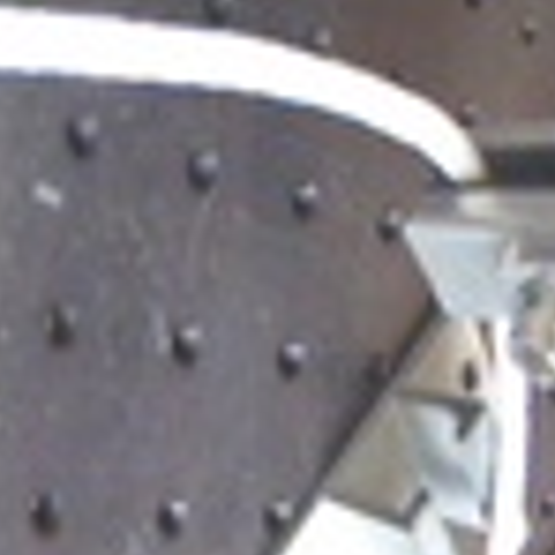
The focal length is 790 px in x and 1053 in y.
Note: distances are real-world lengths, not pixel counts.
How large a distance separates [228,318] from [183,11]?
0.147ft

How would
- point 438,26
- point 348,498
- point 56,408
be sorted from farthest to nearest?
point 438,26, point 348,498, point 56,408

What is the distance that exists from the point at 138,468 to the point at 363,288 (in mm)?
60

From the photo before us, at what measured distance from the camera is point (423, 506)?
0.476ft

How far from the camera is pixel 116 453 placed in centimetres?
13.7

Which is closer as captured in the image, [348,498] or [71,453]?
[71,453]

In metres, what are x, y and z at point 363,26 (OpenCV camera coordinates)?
(0.019, -0.042, 0.172)

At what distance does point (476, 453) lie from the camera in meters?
0.154

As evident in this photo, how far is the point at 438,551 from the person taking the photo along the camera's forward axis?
0.147 metres

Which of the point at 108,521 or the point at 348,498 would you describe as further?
the point at 348,498

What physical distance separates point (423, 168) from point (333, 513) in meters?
0.065

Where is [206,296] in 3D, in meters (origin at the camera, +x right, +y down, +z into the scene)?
(-0.013, 0.003, 0.148)

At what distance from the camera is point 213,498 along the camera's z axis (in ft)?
0.491

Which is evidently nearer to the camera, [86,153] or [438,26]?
[86,153]

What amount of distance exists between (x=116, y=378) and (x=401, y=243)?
0.073m

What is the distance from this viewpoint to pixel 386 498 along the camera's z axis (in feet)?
0.570

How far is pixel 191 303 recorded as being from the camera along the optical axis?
146 millimetres

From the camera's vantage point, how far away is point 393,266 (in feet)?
0.584

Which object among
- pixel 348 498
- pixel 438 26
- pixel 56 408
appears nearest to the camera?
pixel 56 408

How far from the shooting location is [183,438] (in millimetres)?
145

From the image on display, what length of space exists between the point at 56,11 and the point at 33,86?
11 mm

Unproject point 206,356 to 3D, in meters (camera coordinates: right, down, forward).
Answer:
(-0.013, 0.011, 0.148)

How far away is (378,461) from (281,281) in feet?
0.129
